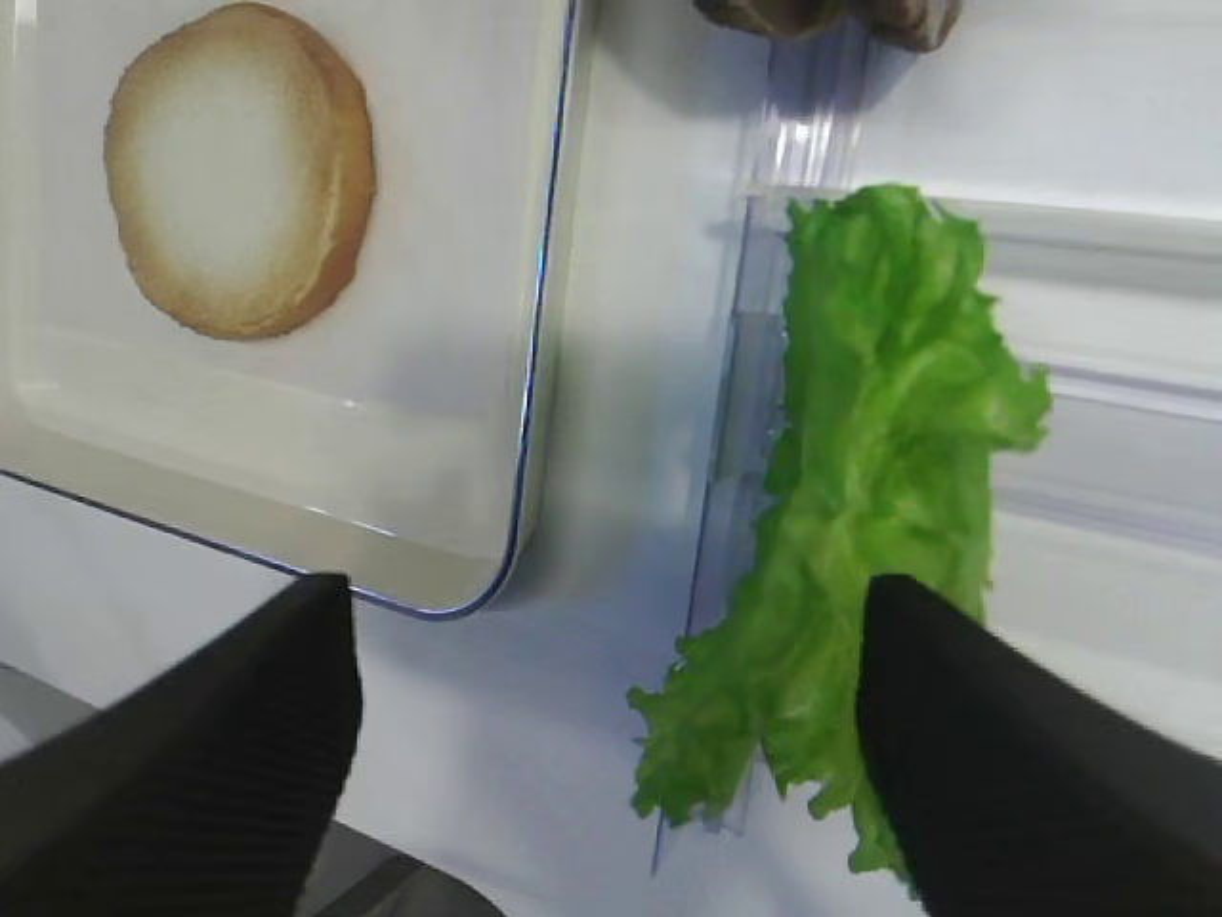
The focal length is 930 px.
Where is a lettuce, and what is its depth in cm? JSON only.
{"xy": [886, 497], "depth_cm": 14.7}
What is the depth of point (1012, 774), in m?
0.081
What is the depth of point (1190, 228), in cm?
18.8
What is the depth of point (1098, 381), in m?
0.199
